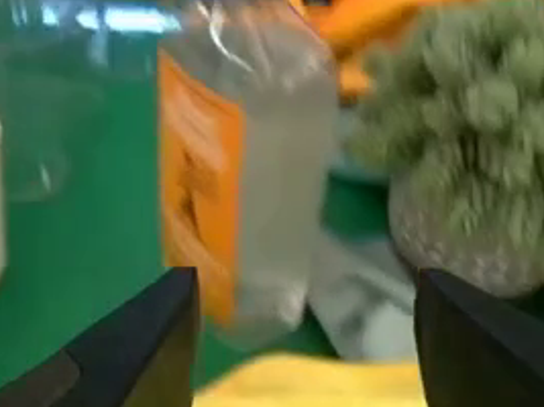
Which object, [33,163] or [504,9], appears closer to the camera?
[504,9]

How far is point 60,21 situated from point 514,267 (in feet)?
1.42

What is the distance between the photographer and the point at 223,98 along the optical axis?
0.24 metres

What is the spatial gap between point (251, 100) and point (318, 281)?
4.47 inches

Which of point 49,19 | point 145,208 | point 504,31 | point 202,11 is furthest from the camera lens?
point 49,19

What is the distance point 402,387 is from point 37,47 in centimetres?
42.5

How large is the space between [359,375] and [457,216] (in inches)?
3.38

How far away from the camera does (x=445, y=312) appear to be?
0.09 meters

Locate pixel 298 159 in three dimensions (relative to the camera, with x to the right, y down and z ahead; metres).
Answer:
(0.009, -0.017, 0.248)

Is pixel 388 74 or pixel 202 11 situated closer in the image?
pixel 202 11

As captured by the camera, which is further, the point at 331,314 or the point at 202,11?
the point at 331,314

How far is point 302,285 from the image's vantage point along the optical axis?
0.30 meters

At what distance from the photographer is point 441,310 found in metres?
0.09

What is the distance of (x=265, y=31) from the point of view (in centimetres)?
23.5

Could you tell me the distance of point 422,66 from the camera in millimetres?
303

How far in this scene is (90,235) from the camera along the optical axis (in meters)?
0.36

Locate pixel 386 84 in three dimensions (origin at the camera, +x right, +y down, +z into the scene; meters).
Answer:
(0.054, -0.057, 0.318)

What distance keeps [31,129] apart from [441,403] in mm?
395

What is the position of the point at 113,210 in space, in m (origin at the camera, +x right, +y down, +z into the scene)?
(-0.092, 0.004, 0.377)

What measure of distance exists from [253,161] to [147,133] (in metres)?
0.22

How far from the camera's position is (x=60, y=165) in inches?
15.92

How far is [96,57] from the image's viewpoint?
0.52 m

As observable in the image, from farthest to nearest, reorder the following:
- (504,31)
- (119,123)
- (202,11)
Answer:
1. (119,123)
2. (504,31)
3. (202,11)
